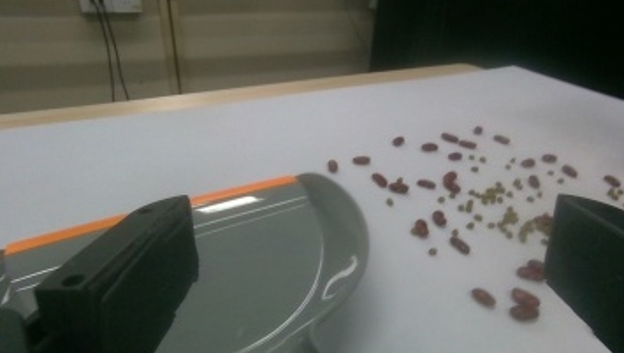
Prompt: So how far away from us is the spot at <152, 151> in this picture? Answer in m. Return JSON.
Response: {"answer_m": 0.322}

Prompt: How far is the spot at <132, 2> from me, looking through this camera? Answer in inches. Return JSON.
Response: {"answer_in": 48.9}

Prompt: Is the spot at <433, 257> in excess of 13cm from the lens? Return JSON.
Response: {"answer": true}

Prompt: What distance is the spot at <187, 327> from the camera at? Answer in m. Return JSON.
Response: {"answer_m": 0.177}

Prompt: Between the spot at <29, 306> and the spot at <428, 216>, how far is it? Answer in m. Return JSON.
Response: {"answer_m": 0.232}

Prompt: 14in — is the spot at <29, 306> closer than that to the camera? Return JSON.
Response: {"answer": true}

